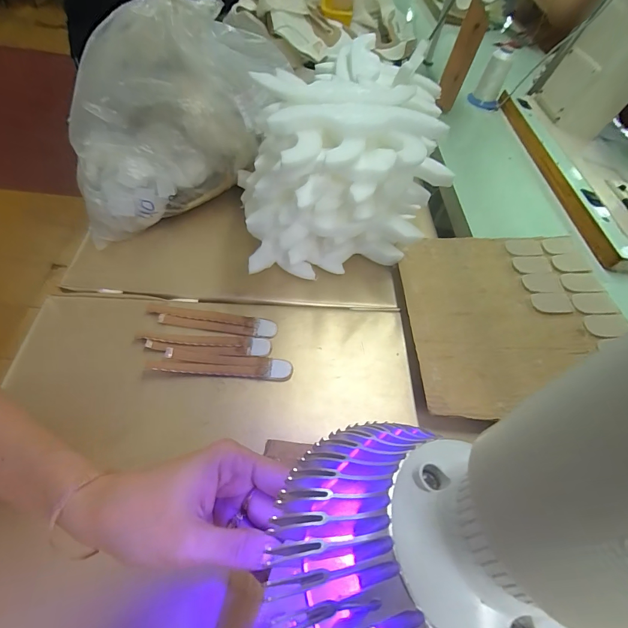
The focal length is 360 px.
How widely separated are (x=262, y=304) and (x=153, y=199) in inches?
8.11

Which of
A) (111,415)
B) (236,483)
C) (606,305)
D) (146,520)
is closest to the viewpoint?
(146,520)

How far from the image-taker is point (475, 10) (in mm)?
604

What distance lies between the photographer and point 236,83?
0.448m

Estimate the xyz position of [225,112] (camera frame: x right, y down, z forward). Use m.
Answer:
(-0.115, -0.263, 0.464)

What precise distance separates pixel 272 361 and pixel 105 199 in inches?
11.97

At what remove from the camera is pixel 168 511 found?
0.188m

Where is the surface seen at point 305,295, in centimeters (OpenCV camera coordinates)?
(-1.2, -2.5, 48.1)

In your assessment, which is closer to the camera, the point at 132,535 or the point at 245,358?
the point at 132,535

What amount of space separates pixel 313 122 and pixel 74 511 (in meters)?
0.403

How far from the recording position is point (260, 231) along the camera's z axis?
0.437m

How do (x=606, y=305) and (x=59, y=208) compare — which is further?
(x=59, y=208)

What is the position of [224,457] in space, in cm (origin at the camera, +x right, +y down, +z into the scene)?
(-5.4, 8.6, 21.4)

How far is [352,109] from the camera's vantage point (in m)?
0.402

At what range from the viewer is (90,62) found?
395 millimetres

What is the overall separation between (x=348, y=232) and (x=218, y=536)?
0.350 m

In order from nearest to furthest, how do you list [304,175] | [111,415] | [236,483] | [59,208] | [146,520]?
[146,520] < [236,483] < [111,415] < [304,175] < [59,208]

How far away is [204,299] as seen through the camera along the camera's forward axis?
0.461m

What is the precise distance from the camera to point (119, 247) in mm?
492

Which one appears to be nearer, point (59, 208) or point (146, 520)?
point (146, 520)

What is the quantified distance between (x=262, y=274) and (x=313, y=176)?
0.154 metres

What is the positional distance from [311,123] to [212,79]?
15.3cm

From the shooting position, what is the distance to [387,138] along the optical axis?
1.385 feet
